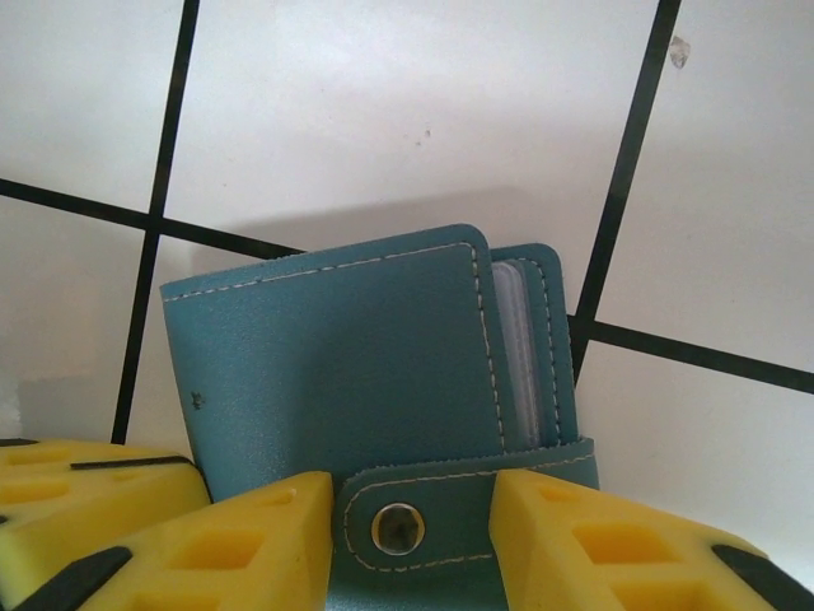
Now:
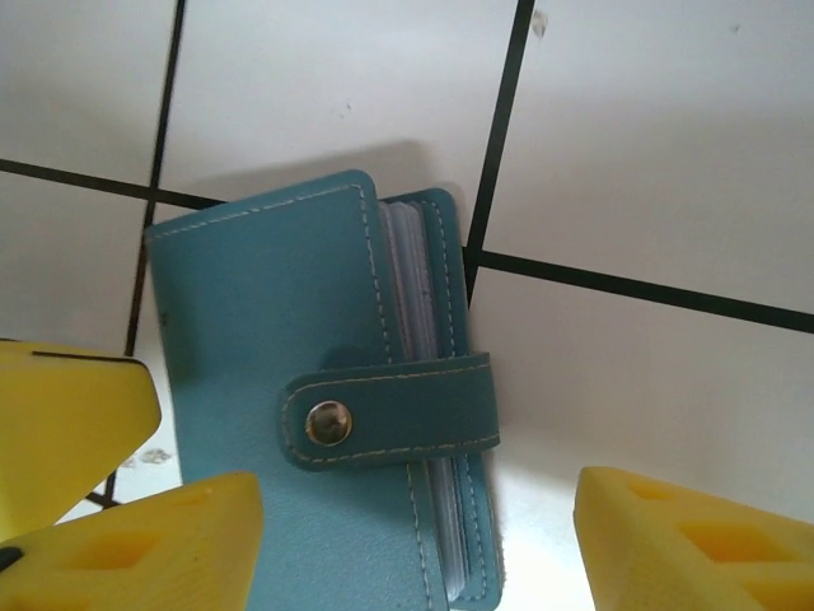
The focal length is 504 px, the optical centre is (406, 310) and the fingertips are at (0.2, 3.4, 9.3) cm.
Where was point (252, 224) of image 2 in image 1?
[320, 285]
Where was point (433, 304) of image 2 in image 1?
[535, 384]
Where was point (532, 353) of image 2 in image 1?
[648, 443]
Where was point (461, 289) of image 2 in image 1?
[567, 366]
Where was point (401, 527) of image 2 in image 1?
out of view
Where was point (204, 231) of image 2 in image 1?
[250, 291]
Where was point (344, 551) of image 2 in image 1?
out of view
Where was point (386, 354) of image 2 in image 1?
[496, 445]
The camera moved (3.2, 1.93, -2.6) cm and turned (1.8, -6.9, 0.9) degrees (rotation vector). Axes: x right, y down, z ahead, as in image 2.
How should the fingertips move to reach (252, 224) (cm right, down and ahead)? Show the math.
Match in image 1: (320, 285)
Lens distortion: small
With the camera's turn undone = (320, 285) rotated by (-1.8, 6.9, -0.9) degrees = (381, 302)
Shift in x = 381 - 252 = 129 px
Pixels from centre = 381 - 406 = -25 px
Depth = (focal length * move right - pixels from centre * move ahead) / shift = (504 * 3.2 - (-25) * (-2.6)) / 129 = (1612.8 - 65) / 129 = 1547.8 / 129 = 12.0 cm
Right of the camera = (x - centre x) * depth / focal length = (252 - 406) * 12.0 / 504 = -3.7 cm
Down from the camera = (y - centre y) * depth / focal length = (224 - 310) * 12.0 / 504 = -2.0 cm
Offset = (right, down, depth) - fingertips = (-3.7, -2.0, 12.0) - (0.2, 3.4, 9.3) = (-3.9, -5.4, 2.7) cm
Would closing now pinch that exact spot? no
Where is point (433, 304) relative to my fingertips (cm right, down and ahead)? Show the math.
Match in image 1: (535, 384)
Lens distortion: small
With the camera's turn undone = (535, 384) rotated by (-1.8, 6.9, -0.9) degrees = (604, 401)
Shift in x = 604 - 433 = 171 px
Pixels from centre = 604 - 406 = 198 px
Depth = (focal length * move right - pixels from centre * move ahead) / shift = (504 * 3.2 - 198 * (-2.6)) / 171 = (1612.8 - (-514.8)) / 171 = 2127.6 / 171 = 12.4 cm
Right of the camera = (x - centre x) * depth / focal length = (433 - 406) * 12.4 / 504 = 0.7 cm
Down from the camera = (y - centre y) * depth / focal length = (304 - 310) * 12.4 / 504 = -0.1 cm
Offset = (right, down, depth) - fingertips = (0.7, -0.1, 12.4) - (0.2, 3.4, 9.3) = (0.5, -3.5, 3.1) cm
Would closing now pinch that exact spot? no
